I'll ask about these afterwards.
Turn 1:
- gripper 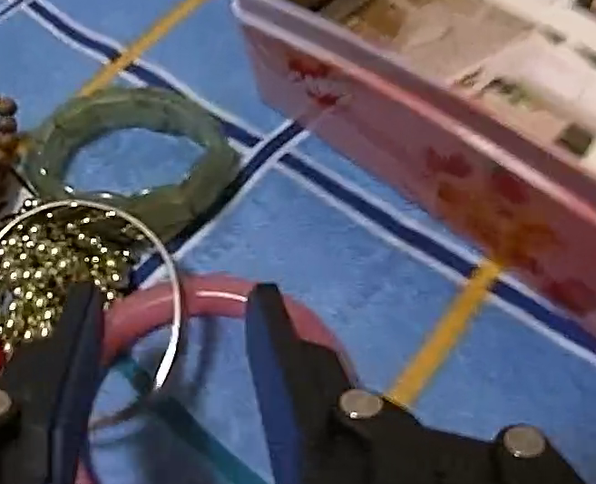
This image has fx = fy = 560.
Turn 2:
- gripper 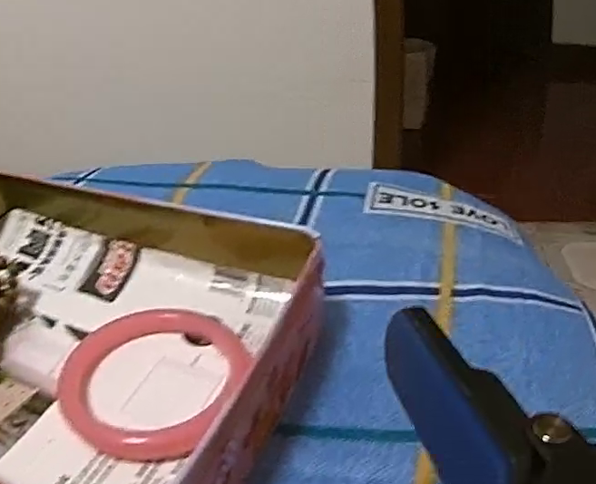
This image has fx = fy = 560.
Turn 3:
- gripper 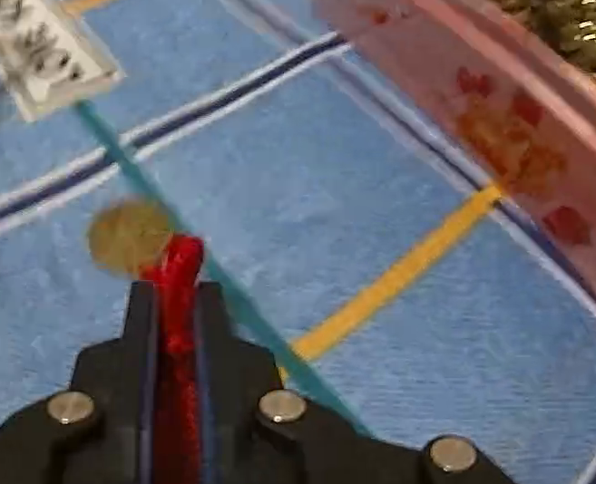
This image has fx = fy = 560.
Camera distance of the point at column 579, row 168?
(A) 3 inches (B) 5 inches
B
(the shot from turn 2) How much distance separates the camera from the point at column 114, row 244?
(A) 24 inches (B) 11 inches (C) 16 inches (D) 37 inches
B
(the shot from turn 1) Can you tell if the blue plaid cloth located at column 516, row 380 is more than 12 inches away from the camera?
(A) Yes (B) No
B
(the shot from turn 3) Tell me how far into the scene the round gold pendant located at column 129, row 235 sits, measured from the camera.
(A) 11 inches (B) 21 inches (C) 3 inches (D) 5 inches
D
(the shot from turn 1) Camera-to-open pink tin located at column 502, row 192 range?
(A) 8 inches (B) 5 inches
B
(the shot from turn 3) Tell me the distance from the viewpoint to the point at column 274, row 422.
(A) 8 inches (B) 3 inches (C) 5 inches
B
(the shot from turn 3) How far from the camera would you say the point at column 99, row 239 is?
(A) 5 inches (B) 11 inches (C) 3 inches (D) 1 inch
A
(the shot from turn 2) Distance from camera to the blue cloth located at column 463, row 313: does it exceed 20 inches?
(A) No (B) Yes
A
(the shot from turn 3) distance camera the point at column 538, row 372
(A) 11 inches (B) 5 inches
B
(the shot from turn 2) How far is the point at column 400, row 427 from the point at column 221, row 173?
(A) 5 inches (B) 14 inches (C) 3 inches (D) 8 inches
D
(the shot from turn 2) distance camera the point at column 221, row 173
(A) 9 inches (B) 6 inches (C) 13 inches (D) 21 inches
C
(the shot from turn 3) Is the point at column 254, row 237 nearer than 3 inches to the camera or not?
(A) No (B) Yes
A
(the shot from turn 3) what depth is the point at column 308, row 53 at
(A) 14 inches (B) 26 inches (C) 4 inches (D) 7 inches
D
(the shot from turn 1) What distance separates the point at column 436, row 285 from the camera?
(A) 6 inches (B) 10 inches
A
